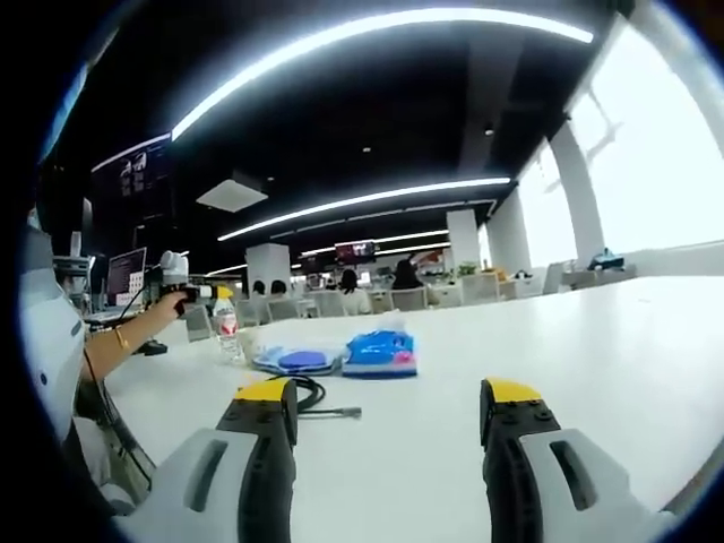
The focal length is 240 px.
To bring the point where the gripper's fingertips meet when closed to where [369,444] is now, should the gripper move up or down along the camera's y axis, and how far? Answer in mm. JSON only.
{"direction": "down", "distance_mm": 110}

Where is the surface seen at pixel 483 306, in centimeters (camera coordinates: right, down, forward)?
(47.6, 14.3, 108.5)

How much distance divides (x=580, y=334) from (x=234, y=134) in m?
3.316

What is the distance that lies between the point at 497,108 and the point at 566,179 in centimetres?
126.9

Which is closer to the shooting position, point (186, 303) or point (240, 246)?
point (186, 303)

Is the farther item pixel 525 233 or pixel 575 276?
pixel 525 233

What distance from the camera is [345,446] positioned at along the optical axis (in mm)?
193

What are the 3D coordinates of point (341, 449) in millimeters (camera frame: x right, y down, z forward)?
(-42, 168, 187)

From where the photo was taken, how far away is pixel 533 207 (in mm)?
3601

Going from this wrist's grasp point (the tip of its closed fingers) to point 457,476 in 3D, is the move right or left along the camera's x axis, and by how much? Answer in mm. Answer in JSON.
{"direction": "right", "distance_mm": 46}

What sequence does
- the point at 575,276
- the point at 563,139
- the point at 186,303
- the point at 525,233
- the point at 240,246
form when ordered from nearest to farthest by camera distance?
the point at 186,303, the point at 575,276, the point at 563,139, the point at 525,233, the point at 240,246

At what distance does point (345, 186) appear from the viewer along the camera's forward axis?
407.6 cm

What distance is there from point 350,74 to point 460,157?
2.320 metres

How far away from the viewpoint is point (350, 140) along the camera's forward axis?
2.772 m

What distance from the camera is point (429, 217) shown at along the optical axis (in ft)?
18.584

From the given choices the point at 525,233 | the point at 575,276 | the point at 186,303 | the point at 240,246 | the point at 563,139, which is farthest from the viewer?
the point at 240,246

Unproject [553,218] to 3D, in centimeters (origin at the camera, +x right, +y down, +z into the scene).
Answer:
(255.2, -86.6, 290.7)

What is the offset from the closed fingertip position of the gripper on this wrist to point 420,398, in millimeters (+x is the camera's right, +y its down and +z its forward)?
(36, 106, 159)

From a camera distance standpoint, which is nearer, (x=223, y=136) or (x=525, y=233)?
(x=223, y=136)

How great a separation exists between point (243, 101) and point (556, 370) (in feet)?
9.435

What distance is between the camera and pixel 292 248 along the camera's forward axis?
5.444m

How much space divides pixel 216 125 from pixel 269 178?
151.5 centimetres

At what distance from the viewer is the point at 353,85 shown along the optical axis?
1796 mm

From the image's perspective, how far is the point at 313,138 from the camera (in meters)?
2.600

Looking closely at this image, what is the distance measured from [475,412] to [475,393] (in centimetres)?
5.1

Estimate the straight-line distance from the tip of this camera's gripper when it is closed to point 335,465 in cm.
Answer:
13.0

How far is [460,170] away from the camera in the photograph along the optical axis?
3784 millimetres
